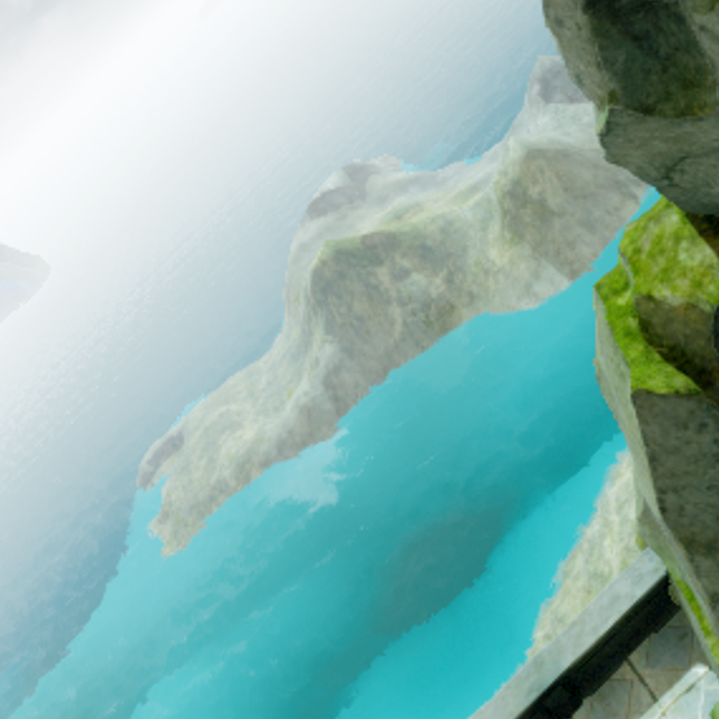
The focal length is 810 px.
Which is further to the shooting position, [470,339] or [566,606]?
[470,339]

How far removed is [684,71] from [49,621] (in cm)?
8156

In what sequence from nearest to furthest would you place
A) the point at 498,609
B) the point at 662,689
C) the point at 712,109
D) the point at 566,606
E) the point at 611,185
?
the point at 712,109, the point at 662,689, the point at 566,606, the point at 498,609, the point at 611,185

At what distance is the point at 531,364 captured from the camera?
1707 inches

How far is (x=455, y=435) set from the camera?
46999 millimetres

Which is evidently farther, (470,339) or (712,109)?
(470,339)

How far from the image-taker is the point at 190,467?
60.0 meters

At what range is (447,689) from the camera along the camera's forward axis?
34.6m

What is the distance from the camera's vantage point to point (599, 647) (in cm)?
1576

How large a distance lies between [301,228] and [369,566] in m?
31.1

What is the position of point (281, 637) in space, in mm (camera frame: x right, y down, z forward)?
(-4083, 14247, 46245)

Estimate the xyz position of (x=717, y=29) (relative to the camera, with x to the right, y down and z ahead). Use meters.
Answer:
(3.38, -3.12, 7.12)

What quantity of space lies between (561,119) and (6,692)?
61269mm

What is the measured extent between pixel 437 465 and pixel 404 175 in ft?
96.2

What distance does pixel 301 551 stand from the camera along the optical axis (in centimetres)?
5081

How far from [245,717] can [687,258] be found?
39.8m

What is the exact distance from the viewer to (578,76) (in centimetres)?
928

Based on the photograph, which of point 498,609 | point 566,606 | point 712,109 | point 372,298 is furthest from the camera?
point 372,298

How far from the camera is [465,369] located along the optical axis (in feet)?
158

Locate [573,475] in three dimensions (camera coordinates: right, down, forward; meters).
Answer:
(10.27, 5.20, 39.77)

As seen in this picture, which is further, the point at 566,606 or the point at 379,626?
the point at 379,626

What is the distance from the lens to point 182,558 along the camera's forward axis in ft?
183

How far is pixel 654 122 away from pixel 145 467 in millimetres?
63426
